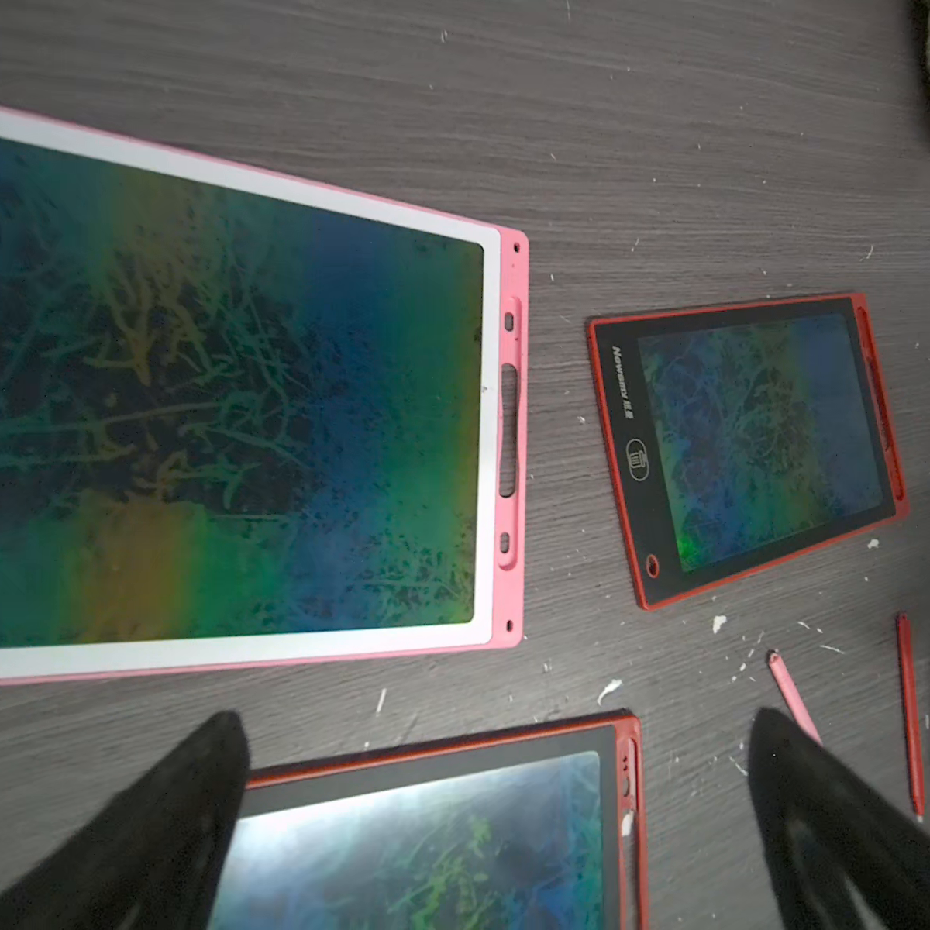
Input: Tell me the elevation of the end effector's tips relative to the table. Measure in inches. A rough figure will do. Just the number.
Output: 5
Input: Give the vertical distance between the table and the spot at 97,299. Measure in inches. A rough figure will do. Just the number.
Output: 0
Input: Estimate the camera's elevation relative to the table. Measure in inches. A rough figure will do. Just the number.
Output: 9
